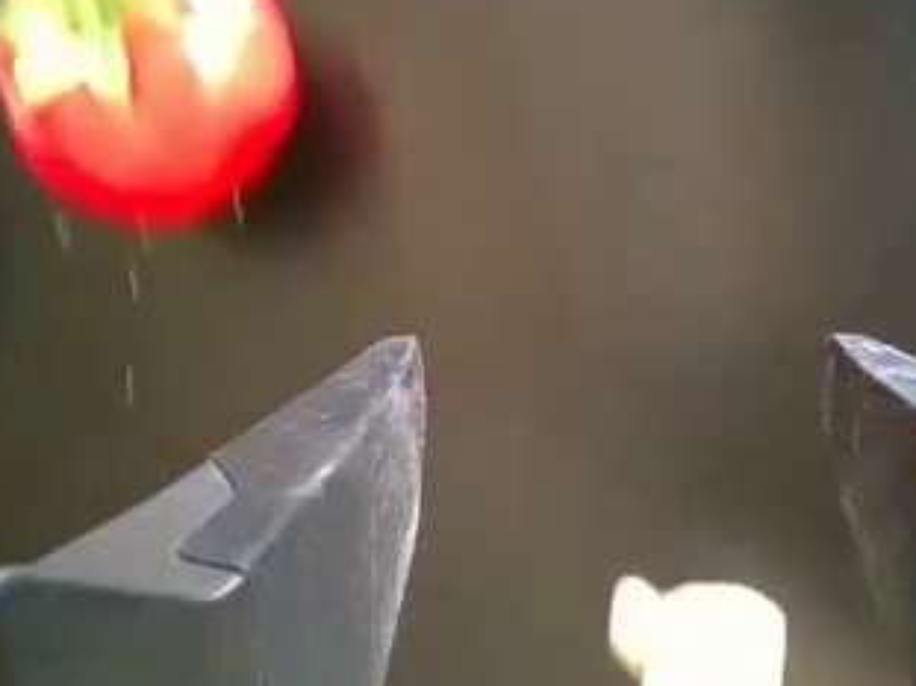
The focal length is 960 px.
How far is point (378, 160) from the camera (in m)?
0.26
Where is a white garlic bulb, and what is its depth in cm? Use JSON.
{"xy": [696, 655], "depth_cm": 20.8}
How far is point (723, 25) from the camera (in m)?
0.25
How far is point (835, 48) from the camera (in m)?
0.24
